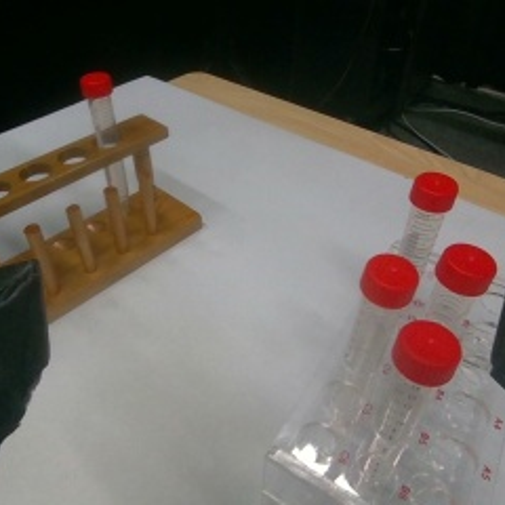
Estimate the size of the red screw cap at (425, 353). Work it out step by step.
Actual size ≈ 2.2 cm
Edges: (412, 381), (440, 325)
Size in pixels = √((440 − 412)² + (381 − 325)²) = 63 px
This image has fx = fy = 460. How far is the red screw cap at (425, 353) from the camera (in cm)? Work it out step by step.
Distance = focal length × actual size ÷ size in pixels = 460 × 2.2 ÷ 63 = 16.1 cm
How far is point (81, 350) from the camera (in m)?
0.308
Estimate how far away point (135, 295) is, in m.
0.343
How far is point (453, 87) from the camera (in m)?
2.036
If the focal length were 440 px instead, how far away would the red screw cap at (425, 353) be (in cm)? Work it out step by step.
Distance = focal length × actual size ÷ size in pixels = 440 × 2.2 ÷ 63 = 15.4 cm
